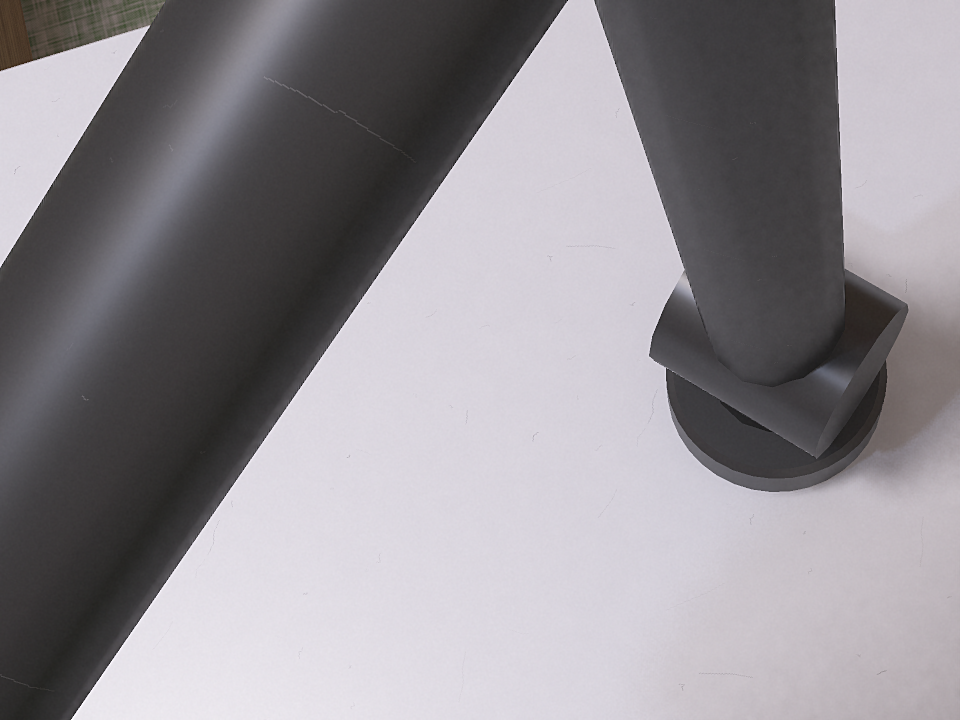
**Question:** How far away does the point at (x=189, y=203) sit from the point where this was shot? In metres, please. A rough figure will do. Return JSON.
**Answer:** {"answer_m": 0.37}

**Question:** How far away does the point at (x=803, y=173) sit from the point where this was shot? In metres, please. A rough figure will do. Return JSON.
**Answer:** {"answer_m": 0.62}

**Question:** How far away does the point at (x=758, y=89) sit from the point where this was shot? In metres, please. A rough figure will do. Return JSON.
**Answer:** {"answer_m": 0.53}

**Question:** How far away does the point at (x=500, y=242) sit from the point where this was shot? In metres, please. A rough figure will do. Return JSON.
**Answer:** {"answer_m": 1.08}

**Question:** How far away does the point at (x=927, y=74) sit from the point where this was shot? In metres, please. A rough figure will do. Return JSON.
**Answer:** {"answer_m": 1.08}

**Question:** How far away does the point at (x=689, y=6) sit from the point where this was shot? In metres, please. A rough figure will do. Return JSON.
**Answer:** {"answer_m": 0.47}

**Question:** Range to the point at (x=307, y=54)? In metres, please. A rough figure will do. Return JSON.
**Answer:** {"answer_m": 0.36}

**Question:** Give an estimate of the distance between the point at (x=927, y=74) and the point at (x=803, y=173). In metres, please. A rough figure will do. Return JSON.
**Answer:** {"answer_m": 0.49}

